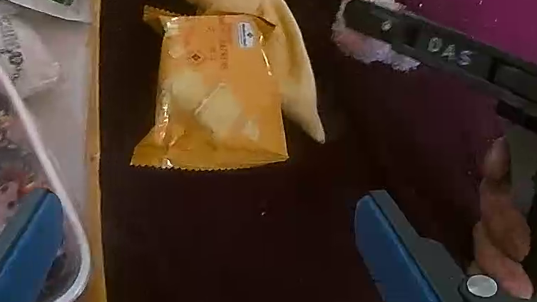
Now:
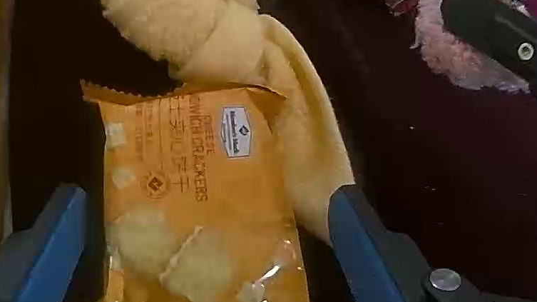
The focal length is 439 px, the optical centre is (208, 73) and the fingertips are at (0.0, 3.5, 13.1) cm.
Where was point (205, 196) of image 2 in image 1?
[226, 67]
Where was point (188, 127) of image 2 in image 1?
[217, 29]
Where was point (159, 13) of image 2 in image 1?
out of view
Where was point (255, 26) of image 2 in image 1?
out of view
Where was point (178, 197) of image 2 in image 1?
[209, 66]
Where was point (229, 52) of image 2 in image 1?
out of view
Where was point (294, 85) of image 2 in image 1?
[279, 23]
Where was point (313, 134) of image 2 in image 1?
[289, 55]
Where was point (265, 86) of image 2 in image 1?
[262, 17]
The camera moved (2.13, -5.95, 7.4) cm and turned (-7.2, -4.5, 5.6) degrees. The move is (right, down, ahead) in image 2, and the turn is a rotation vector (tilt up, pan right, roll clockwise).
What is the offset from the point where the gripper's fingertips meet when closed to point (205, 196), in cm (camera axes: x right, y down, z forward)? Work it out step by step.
Same point in image 1: (226, 67)
Lens distortion: small
With the camera's turn undone = (226, 67) rotated by (7.2, 4.5, -5.6) degrees = (258, 8)
Parallax in y = 8 - 196 = -188 px
Pixels from centre = 8 - 73 = -65 px
Depth = (focal length * move down - pixels from centre * move ahead) / parallax = (439 * (-5.95) - (-65) * 7.4) / (-188) = (-2612.05 - (-481)) / (-188) = -2131.05 / (-188) = 11.3 cm
Right of the camera = (x - centre x) * depth / focal length = (205 - 208) * 11.3 / 439 = -0.1 cm
Down from the camera = (y - centre y) * depth / focal length = (196 - 73) * 11.3 / 439 = 3.2 cm
From the fingertips = (right, down, depth) - fingertips = (-0.1, 3.2, 11.3) - (0.0, 3.5, 13.1) = (-0.1, -0.3, -1.8) cm
If I closed now, would that point be between the fingertips? yes
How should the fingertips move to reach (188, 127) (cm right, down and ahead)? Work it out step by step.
Same point in image 1: (217, 29)
Lens distortion: small
With the camera's turn undone = (217, 29) rotated by (7.2, 4.5, -5.6) degrees = (245, -30)
Parallax in y = -30 - 127 = -157 px
Pixels from centre = -30 - 73 = -103 px
Depth = (focal length * move down - pixels from centre * move ahead) / parallax = (439 * (-5.95) - (-103) * 7.4) / (-157) = (-2612.05 - (-762.2)) / (-157) = -1849.85 / (-157) = 11.8 cm
Right of the camera = (x - centre x) * depth / focal length = (188 - 208) * 11.8 / 439 = -0.5 cm
Down from the camera = (y - centre y) * depth / focal length = (127 - 73) * 11.8 / 439 = 1.5 cm
From the fingertips = (right, down, depth) - fingertips = (-0.5, 1.5, 11.8) - (0.0, 3.5, 13.1) = (-0.5, -2.0, -1.3) cm
If I closed now, would that point be between the fingertips? no
